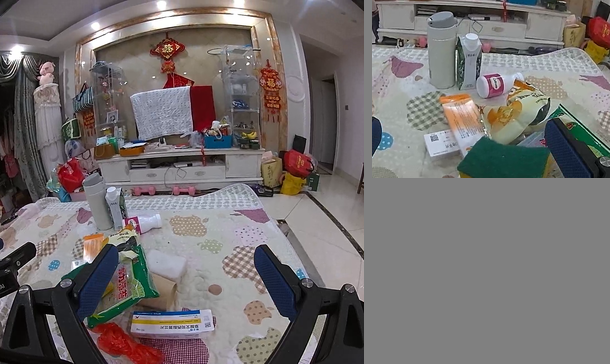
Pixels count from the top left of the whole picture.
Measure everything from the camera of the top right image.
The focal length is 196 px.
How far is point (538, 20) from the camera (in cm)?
169.7
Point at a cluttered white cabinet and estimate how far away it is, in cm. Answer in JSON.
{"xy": [472, 21], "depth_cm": 177.2}
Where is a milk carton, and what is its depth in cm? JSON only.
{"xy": [468, 62], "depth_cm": 41.1}
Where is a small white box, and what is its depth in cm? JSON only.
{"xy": [442, 145], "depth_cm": 28.0}
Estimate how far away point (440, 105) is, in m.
0.383
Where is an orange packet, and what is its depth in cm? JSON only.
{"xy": [461, 118], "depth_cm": 30.1}
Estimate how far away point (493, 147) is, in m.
0.219
